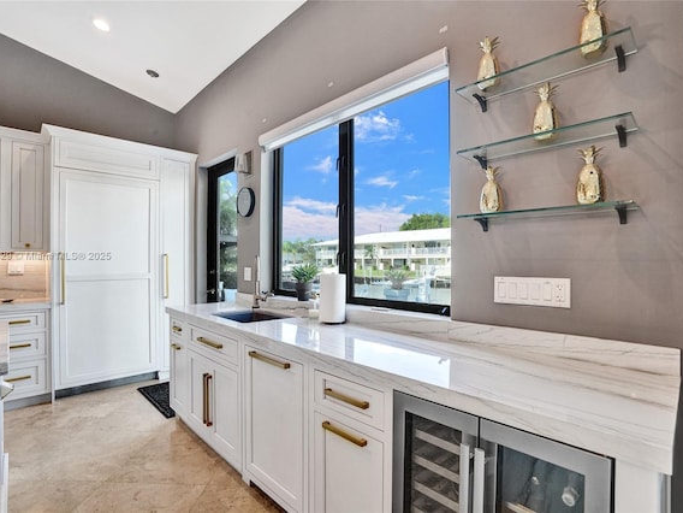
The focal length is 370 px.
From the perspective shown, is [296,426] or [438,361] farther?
[296,426]

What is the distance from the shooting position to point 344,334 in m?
1.83

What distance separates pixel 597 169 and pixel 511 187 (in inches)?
11.9

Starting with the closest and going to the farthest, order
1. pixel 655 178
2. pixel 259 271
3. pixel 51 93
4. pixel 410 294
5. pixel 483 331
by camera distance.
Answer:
pixel 655 178, pixel 483 331, pixel 410 294, pixel 259 271, pixel 51 93

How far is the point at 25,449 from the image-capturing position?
239cm

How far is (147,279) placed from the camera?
365 centimetres

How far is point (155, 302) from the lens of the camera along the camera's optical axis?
3691mm

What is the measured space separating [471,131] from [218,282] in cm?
316

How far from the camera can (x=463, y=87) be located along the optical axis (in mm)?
1586

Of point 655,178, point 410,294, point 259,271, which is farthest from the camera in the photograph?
point 259,271

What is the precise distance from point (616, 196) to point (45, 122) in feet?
15.4

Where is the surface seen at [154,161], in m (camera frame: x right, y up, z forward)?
(-1.84, 0.93, 3.68)

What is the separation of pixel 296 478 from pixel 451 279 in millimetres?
1097

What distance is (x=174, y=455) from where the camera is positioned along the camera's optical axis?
2.31 m

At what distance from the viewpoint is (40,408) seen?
3.04 m

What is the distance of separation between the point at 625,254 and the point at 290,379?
133 centimetres

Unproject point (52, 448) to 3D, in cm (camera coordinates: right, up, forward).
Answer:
(-185, -123, 240)

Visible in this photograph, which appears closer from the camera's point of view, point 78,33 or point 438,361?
point 438,361

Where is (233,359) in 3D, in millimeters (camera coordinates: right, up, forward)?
(-577, -551, 2008)

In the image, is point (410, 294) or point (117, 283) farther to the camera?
point (117, 283)

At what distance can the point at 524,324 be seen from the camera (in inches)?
58.1

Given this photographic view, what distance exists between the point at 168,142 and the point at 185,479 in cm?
372

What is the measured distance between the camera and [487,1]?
160cm
